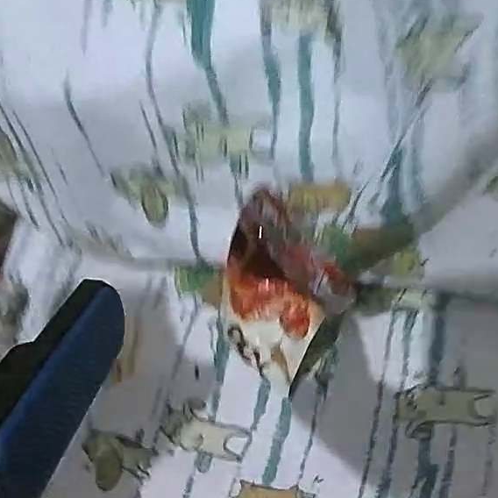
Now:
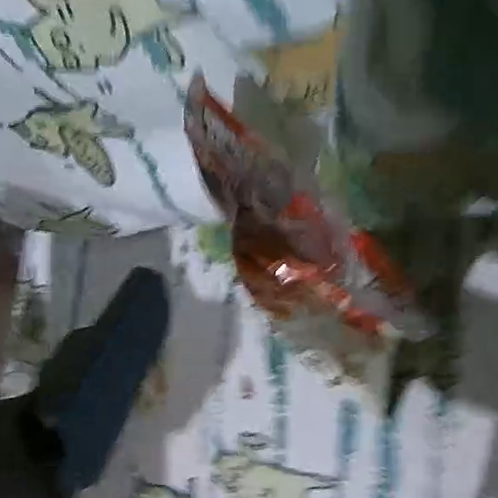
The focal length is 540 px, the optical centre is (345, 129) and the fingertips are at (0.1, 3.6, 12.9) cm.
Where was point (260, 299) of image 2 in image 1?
[239, 304]
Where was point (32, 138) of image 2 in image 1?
[119, 185]
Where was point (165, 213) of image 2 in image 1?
[181, 252]
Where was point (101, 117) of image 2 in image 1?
[184, 190]
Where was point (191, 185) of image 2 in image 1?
[222, 238]
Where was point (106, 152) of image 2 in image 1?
[167, 208]
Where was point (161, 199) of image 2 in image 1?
[192, 242]
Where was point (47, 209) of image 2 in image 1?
[89, 230]
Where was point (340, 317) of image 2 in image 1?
[283, 321]
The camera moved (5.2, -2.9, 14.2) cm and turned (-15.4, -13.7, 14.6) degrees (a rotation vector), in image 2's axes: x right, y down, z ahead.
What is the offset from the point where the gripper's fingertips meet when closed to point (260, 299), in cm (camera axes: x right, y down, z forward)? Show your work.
In image 1: (239, 304)
Lens distortion: too large to triangulate
Depth ~ 15.1 cm
Right of the camera ~ -2.5 cm
Down from the camera ~ 5.0 cm
From the fingertips = (right, down, depth) - fingertips = (-2.5, 5.0, 15.1) - (0.1, 3.6, 12.9) = (-2.6, 1.4, 2.2) cm
Between the fingers? no
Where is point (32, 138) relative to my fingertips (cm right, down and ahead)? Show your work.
In image 1: (119, 185)
Lens distortion: too large to triangulate
Depth ~ 15.9 cm
Right of the camera ~ -10.5 cm
Down from the camera ~ 0.3 cm
From the fingertips = (right, down, depth) - fingertips = (-10.5, 0.3, 15.9) - (0.1, 3.6, 12.9) = (-10.6, -3.3, 3.0) cm
Between the fingers? no
